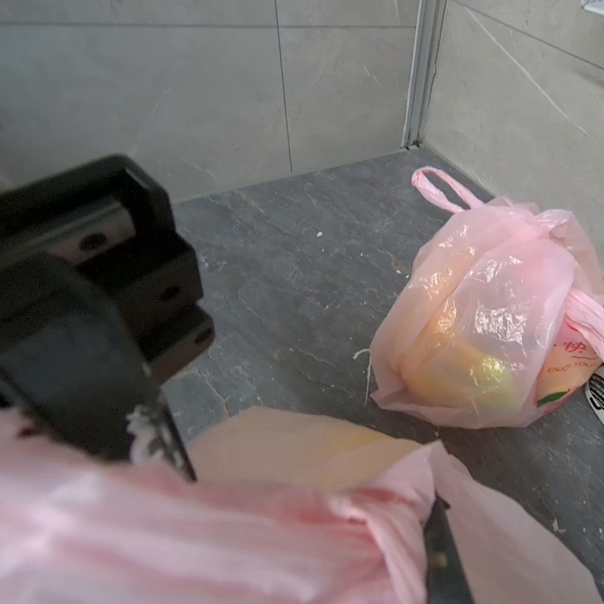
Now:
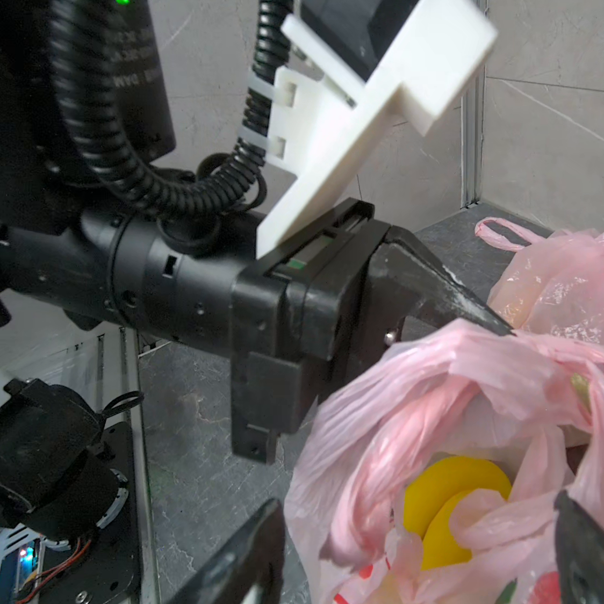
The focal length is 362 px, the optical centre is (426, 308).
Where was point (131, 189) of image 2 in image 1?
moved
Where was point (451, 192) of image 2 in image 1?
[391, 127]
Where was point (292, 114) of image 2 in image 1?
moved
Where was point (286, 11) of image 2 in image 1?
moved
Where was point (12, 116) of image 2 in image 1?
moved
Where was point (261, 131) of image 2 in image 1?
moved
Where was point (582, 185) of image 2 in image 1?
[528, 151]
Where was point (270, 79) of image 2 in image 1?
out of view
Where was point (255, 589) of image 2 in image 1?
on the gripper
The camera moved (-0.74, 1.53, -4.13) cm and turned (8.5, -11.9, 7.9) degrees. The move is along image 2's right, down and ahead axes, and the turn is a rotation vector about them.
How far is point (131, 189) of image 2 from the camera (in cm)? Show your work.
Same point in image 1: it moved, so can't triangulate
Depth ≈ 9.3 cm
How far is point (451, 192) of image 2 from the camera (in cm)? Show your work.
Same point in image 1: (391, 127)
Lens distortion: small, but non-square pixels can throw off triangulation
Depth ≈ 86.0 cm
